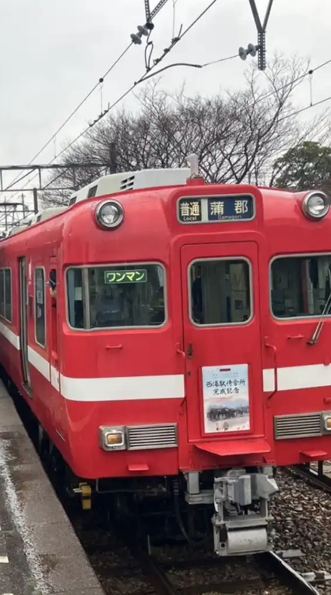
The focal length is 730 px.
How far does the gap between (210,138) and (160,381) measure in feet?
59.5

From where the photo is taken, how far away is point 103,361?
5767 millimetres

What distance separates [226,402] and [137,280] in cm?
122

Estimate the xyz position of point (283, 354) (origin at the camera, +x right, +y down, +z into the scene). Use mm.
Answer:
(966, 470, 5946)

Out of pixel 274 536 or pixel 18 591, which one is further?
pixel 274 536

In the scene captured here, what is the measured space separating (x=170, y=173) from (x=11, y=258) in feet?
15.0

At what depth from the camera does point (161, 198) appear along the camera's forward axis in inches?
237

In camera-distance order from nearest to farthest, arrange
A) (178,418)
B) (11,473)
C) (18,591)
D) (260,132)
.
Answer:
(18,591) → (178,418) → (11,473) → (260,132)

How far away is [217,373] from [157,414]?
1.88 feet

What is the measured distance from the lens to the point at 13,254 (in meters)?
10.5

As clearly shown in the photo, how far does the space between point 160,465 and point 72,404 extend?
0.86 metres

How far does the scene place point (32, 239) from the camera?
824 centimetres

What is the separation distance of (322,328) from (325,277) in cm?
44

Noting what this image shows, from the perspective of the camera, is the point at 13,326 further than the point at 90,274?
Yes

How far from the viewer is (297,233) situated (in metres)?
6.08

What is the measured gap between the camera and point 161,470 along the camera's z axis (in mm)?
5732

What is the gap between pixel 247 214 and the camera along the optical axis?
234 inches

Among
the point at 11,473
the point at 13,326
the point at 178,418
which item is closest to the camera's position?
the point at 178,418

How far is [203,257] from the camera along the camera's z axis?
5879 mm

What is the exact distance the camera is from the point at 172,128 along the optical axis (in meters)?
23.5

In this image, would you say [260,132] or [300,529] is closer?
[300,529]

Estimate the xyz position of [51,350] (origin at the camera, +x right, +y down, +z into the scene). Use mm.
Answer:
(-1073, 495, 6827)

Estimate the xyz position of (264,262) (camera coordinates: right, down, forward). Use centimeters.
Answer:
(81, -29, 593)
